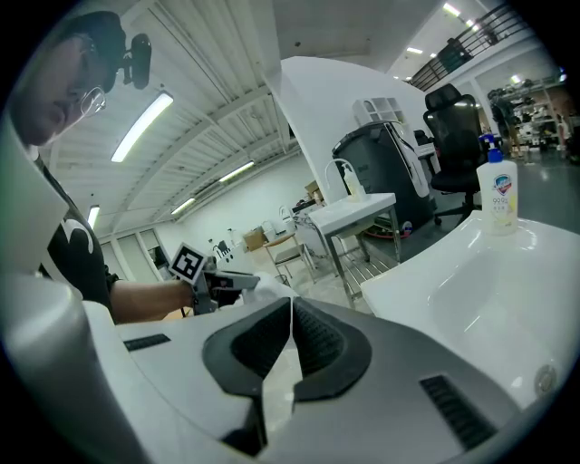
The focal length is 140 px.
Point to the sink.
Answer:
[489, 298]

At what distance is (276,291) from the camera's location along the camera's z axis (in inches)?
10.79

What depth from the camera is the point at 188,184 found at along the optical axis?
349.4 centimetres

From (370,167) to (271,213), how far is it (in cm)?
403.5

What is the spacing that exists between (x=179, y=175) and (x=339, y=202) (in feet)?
12.656

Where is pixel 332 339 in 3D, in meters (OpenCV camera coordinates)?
(0.023, 0.063, 0.065)

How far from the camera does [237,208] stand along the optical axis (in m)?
4.713

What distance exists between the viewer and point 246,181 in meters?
4.533

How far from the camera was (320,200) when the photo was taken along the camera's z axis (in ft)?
5.805

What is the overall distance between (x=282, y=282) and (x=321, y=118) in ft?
8.481

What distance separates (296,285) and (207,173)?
3.911m

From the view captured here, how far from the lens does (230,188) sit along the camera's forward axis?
4.565 metres

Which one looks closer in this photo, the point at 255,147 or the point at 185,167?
the point at 185,167

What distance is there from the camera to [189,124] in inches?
63.08

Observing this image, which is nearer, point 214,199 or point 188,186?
point 188,186

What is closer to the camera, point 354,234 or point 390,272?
point 390,272

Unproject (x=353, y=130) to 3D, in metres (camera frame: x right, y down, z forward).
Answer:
(1.085, -1.765, 1.966)

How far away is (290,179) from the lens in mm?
4525
